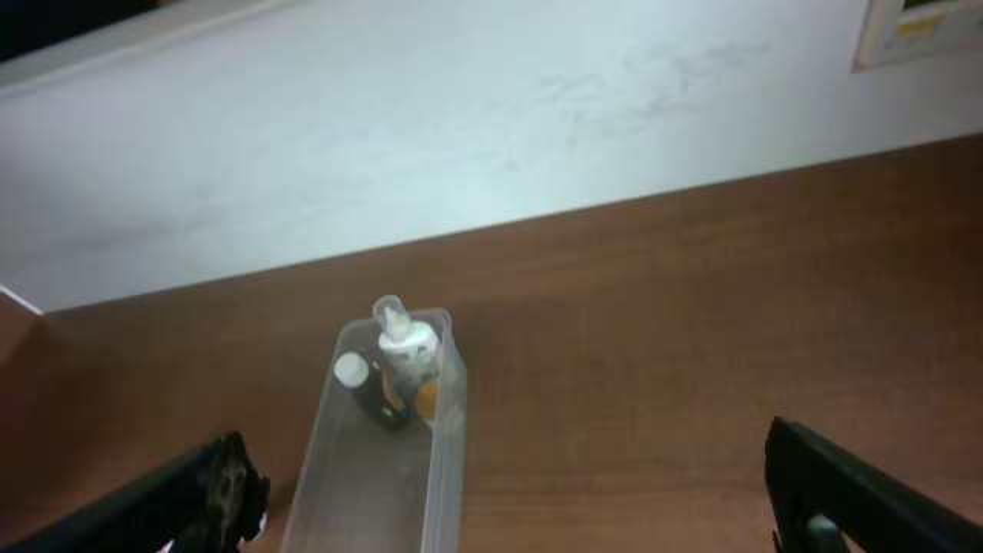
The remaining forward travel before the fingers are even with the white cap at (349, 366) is 34.8 centimetres.
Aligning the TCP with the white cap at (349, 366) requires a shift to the left.
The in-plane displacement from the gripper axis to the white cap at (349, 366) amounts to 14.2 centimetres to the left and 22.3 centimetres down.
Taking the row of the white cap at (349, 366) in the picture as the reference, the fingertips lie below it.
